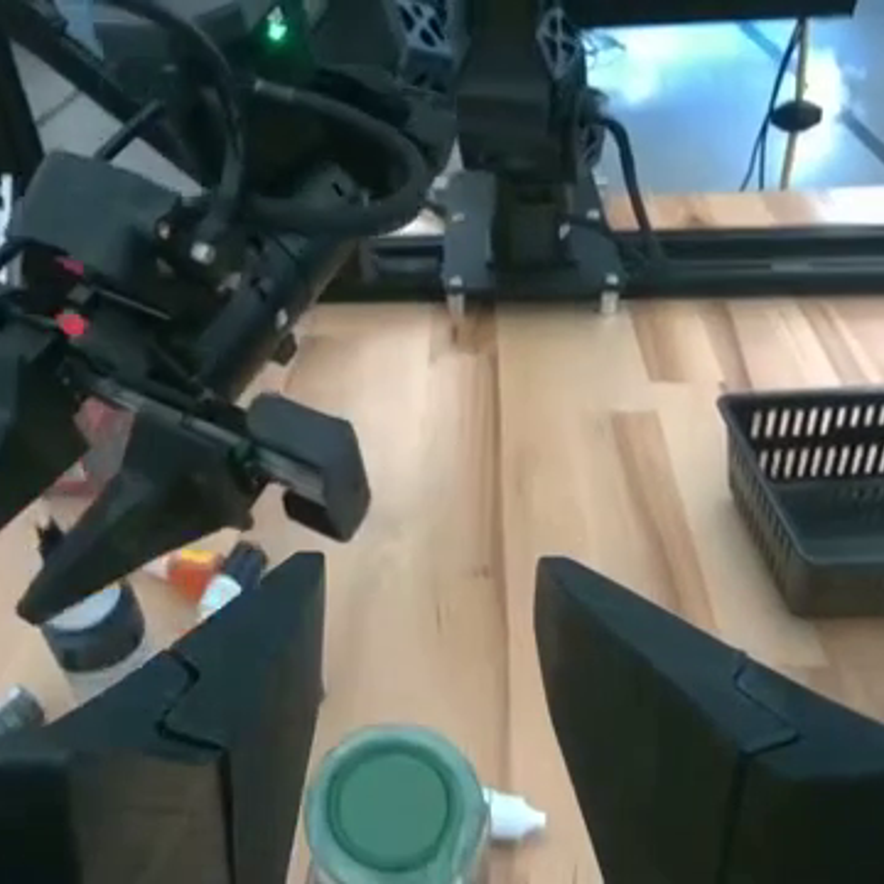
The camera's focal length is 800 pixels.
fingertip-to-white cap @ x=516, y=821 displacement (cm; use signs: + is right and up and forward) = [4, -17, 12]
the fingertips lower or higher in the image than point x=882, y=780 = higher
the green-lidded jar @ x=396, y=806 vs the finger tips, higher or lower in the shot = lower
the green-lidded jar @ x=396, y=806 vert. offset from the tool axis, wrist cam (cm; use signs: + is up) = -9
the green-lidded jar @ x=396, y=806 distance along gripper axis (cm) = 6
